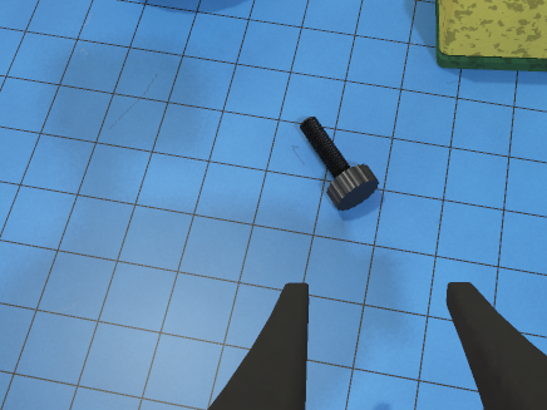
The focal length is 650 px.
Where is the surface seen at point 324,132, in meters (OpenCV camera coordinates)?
(0.015, -0.022, 0.195)

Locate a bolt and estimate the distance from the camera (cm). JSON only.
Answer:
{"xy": [346, 178], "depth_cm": 18.2}

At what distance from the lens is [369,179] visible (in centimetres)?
18.2

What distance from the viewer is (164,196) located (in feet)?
0.657

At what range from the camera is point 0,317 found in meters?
0.190

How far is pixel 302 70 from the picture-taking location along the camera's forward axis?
21.4cm

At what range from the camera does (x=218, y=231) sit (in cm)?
19.4

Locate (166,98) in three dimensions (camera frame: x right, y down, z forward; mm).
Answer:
(-34, -34, 214)

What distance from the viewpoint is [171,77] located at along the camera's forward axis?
0.713 ft

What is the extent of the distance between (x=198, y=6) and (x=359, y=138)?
0.074 m

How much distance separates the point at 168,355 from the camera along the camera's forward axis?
0.593ft

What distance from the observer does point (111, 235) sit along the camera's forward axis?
0.197 m
